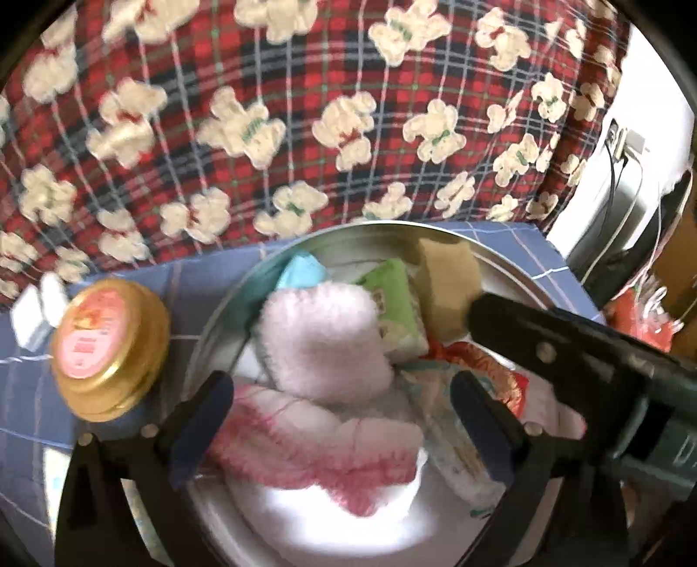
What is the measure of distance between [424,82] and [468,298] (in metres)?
0.20

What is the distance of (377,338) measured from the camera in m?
0.15

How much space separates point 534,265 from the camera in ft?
1.00

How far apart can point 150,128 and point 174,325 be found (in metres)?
0.17

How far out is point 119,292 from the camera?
14.9 cm

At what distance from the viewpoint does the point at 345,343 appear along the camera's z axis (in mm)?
138

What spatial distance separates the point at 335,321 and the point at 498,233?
1.084ft

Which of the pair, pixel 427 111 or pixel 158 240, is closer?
pixel 427 111

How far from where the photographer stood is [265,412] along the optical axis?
0.12 metres

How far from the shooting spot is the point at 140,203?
7.19 inches

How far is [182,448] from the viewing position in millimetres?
62

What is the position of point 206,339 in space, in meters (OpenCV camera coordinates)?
(-0.069, 0.021, 0.124)

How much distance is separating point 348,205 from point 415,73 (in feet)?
0.52

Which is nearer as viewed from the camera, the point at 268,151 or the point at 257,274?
the point at 257,274

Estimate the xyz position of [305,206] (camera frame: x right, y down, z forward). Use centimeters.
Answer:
(-3.7, -9.6, 26.4)

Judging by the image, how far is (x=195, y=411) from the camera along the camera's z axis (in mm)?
75
